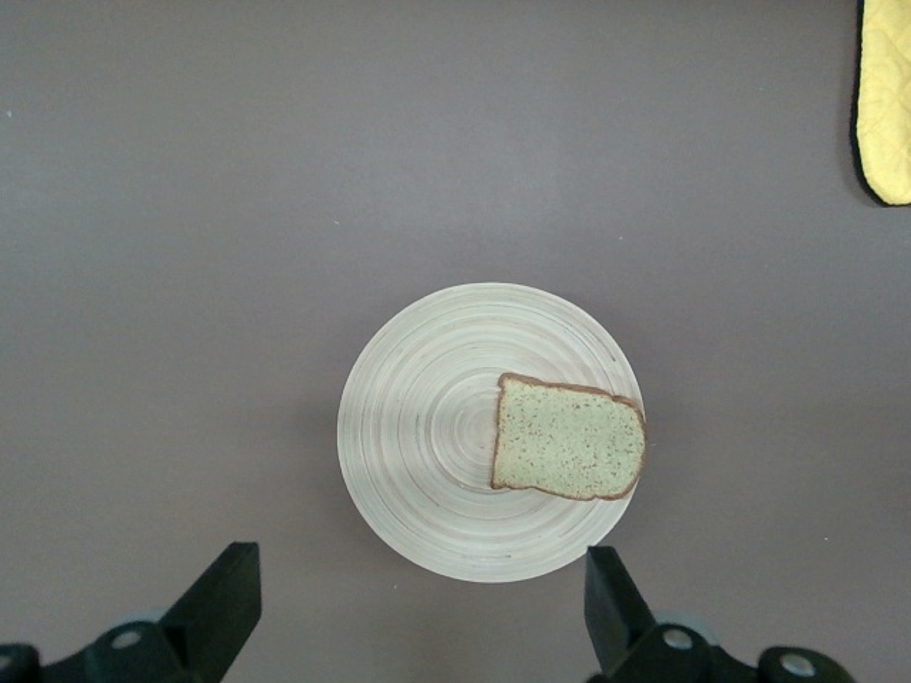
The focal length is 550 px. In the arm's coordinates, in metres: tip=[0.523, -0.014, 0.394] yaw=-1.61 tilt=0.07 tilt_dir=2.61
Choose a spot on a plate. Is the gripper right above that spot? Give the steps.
Plate: at (419, 397)
Where the gripper would land: (462, 353)
Error right in the picture ≈ -0.043 m
Error up in the picture ≈ -0.044 m
Picture right, in the arm's axes = (cos(yaw), sin(yaw)) = (cos(-1.61), sin(-1.61)) = (-0.039, -0.999)
Picture up, in the arm's axes = (-sin(yaw), cos(yaw)) = (0.999, -0.039)
Move = error right * picture right + error up * picture up = -0.043 * (-0.039, -0.999) + (-0.044) * (0.999, -0.039) = (-0.042, 0.045) m
New position = tip + move = (0.523, -0.014) + (-0.042, 0.045) = (0.481, 0.031) m
Distance to move = sqrt((-0.042)^2 + 0.045^2) = 0.062 m
Lined up (within 0.02 m)? 0.062 >= 0.02, so no
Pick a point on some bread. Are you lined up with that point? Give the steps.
Bread: at (571, 441)
Where the gripper would land: (462, 353)
Error right in the picture ≈ 0.103 m
Error up in the picture ≈ -0.080 m
Picture right, in the arm's axes = (cos(yaw), sin(yaw)) = (cos(-1.61), sin(-1.61)) = (-0.039, -0.999)
Picture up, in the arm's axes = (-sin(yaw), cos(yaw)) = (0.999, -0.039)
Move = error right * picture right + error up * picture up = 0.103 * (-0.039, -0.999) + (-0.080) * (0.999, -0.039) = (-0.084, -0.100) m
New position = tip + move = (0.523, -0.014) + (-0.084, -0.100) = (0.439, -0.114) m
Distance to move = sqrt((-0.084)^2 + (-0.100)^2) = 0.131 m
Lined up (within 0.02 m)? 0.131 >= 0.02, so no
